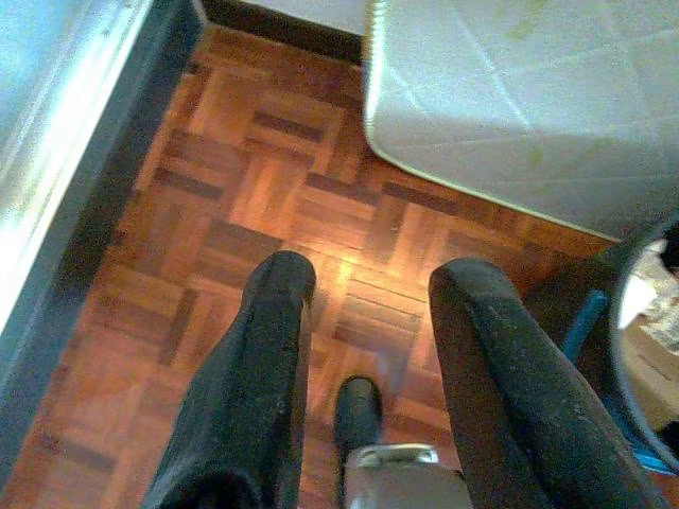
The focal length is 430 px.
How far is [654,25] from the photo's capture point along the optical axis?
29.4 centimetres

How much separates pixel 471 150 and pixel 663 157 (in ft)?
0.65

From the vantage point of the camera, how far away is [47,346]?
0.62 meters

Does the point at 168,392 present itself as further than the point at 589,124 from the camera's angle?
Yes

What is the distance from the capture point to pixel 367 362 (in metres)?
0.66

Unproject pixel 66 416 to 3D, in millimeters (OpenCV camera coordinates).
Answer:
(-409, 241, 637)

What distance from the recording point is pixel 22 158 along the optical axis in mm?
570

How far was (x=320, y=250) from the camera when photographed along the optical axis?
0.68 meters

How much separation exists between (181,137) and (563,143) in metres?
0.57

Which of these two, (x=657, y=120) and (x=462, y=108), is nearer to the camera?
(x=657, y=120)

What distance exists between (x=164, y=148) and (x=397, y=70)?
44.4cm

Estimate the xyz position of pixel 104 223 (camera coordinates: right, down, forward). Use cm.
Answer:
(-36.5, -4.7, 66.0)

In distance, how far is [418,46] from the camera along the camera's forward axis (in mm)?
390

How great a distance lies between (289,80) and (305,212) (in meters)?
0.23

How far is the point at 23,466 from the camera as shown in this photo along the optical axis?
628 millimetres

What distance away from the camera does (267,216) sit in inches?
27.15

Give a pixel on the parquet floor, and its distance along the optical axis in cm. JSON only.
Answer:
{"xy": [254, 212], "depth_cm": 69.1}

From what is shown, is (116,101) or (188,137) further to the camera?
(188,137)
